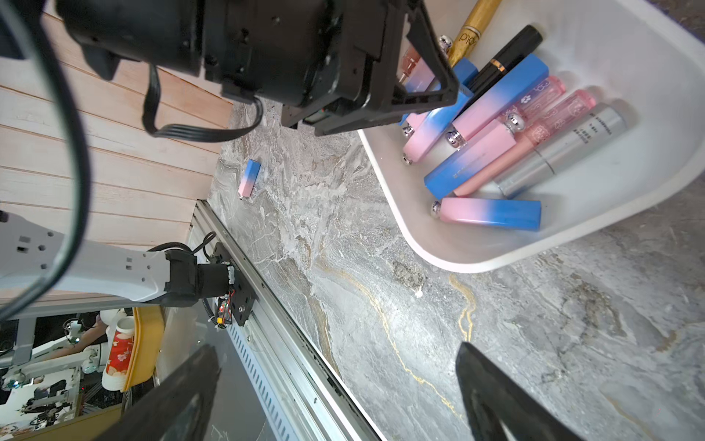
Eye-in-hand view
Starting at the gold tube and applying the offset to the lipstick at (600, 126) twice, on which side of the lipstick do you land, left or right?
1. right
2. left
-> 1
On the horizontal interval spanning the centers of the gold tube and the lipstick, which end, right or left, is the gold tube at?
1. right
2. left
-> 2
